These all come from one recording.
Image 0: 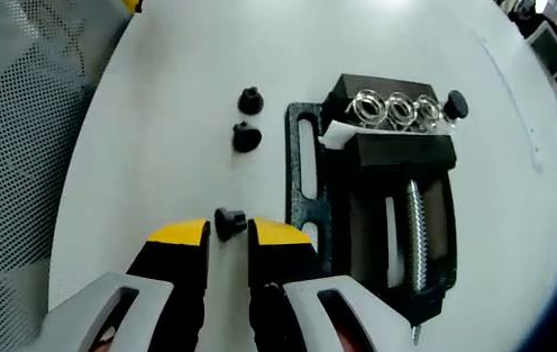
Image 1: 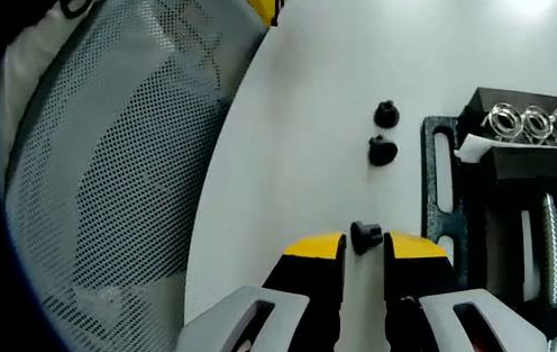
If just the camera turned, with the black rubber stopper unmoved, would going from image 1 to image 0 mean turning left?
no
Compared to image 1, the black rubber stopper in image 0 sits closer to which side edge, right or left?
left
